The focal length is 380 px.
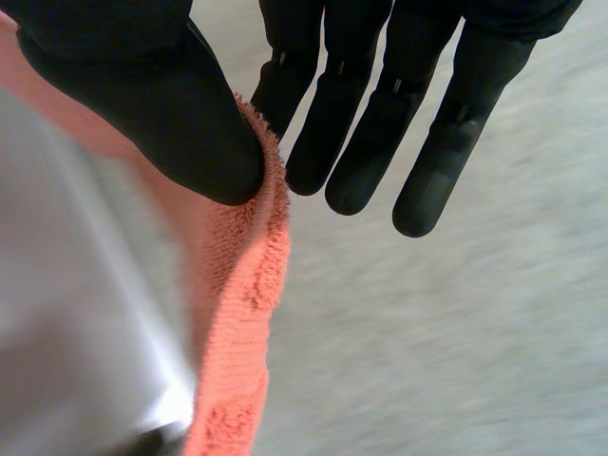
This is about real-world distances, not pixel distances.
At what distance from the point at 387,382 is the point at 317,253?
21.7 cm

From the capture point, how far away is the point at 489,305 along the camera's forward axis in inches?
21.30

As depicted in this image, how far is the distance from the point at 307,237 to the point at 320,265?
4.6cm

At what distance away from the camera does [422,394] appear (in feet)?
1.800

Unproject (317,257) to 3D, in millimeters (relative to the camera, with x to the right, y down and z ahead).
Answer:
(25, 49, 562)

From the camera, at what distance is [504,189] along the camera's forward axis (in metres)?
0.540

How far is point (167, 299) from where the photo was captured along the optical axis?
582 mm

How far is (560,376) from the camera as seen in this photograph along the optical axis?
533mm

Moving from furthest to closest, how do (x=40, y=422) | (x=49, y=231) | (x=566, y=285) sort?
(x=566, y=285) > (x=49, y=231) > (x=40, y=422)

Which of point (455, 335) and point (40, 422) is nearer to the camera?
point (40, 422)

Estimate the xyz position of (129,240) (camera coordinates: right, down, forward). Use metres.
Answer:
(-0.269, 0.025, 0.587)

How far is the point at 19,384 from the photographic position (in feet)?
1.044

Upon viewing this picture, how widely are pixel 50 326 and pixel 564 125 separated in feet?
2.292

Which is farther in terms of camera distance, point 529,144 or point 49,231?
point 529,144

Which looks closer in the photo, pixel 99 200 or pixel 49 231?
pixel 49 231

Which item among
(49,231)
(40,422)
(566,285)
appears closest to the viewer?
(40,422)

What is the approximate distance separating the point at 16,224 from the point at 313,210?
366mm

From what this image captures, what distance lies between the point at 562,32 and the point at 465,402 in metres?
0.553

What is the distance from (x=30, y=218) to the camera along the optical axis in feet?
1.408

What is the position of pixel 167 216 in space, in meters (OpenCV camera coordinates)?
(-0.207, -0.014, 0.581)

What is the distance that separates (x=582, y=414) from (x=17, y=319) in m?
0.716

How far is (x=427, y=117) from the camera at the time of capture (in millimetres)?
549

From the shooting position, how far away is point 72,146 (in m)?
0.594
